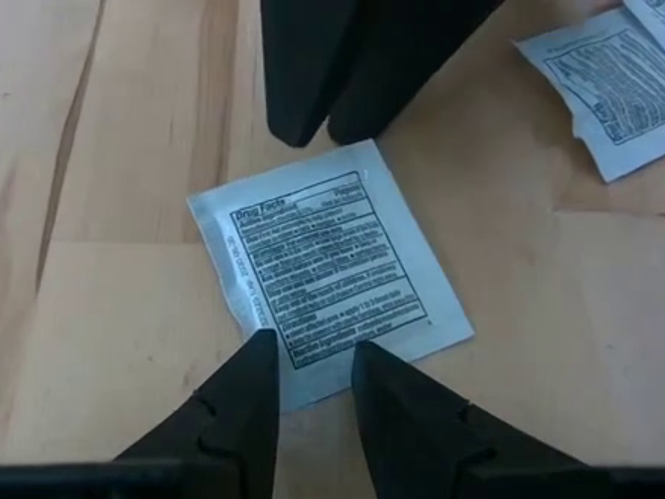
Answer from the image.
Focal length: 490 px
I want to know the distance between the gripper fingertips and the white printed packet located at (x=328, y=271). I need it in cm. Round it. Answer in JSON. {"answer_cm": 2}
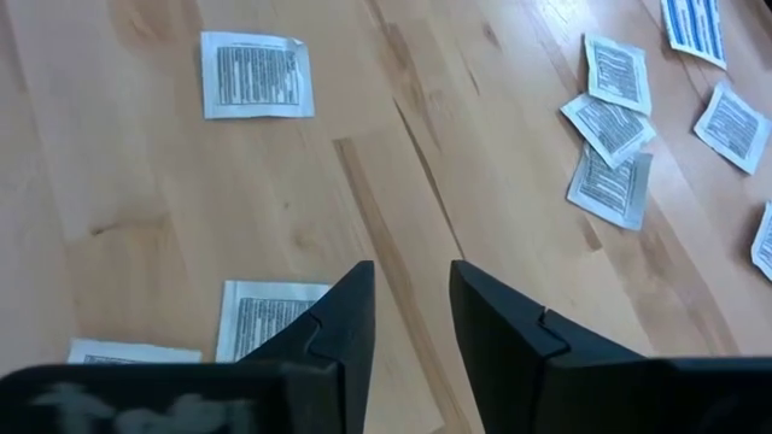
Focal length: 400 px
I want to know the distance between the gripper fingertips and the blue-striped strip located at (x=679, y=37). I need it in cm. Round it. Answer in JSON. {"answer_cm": 32}
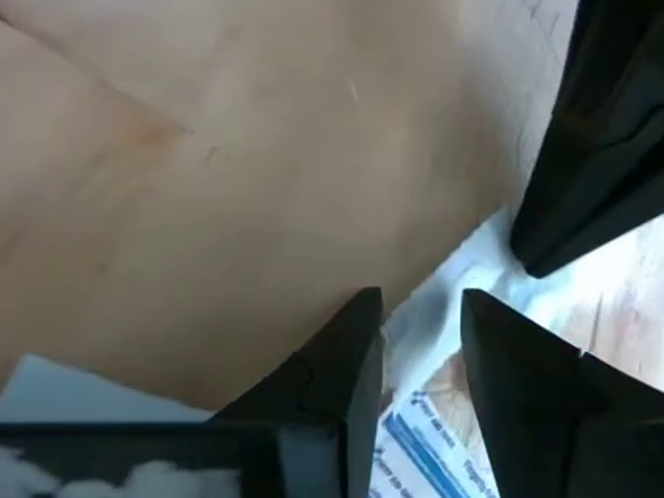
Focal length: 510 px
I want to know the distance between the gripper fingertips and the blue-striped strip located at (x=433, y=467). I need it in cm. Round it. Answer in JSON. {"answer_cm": 3}
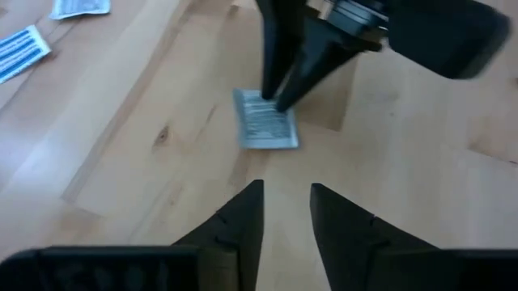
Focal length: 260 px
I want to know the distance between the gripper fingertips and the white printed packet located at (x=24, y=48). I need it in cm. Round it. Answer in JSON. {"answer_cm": 29}
